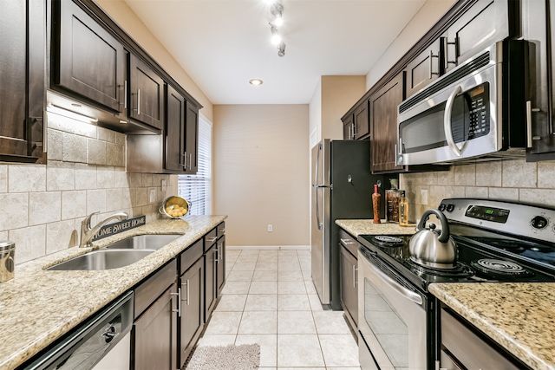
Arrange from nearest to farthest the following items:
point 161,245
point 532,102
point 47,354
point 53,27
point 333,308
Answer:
1. point 47,354
2. point 532,102
3. point 53,27
4. point 161,245
5. point 333,308

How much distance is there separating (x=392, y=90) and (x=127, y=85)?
1969 mm

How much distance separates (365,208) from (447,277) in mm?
1566

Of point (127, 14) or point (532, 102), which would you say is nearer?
point (532, 102)

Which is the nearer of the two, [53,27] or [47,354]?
[47,354]

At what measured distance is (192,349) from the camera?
193cm

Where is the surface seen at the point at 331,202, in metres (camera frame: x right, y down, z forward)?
(0.54, 0.17, 2.55)

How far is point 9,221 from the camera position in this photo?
3.88ft

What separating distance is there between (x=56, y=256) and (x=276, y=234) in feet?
12.1

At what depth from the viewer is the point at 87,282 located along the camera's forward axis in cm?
101

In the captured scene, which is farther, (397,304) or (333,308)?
(333,308)

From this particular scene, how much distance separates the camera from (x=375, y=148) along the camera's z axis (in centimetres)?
240

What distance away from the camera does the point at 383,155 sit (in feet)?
7.29

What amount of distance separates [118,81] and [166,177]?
4.84 feet

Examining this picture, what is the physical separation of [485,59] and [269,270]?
3.32 m

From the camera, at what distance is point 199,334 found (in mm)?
2002

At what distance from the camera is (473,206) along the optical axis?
5.04ft

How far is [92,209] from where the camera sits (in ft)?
5.66

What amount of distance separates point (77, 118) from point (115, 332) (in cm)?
133

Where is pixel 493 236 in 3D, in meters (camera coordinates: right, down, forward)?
(1.13, 0.27, 1.33)

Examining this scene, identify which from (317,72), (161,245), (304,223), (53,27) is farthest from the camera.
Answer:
(304,223)

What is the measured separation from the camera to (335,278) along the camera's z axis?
2564 mm

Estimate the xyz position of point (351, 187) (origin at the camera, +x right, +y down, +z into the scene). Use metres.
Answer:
(0.74, 0.03, 2.55)
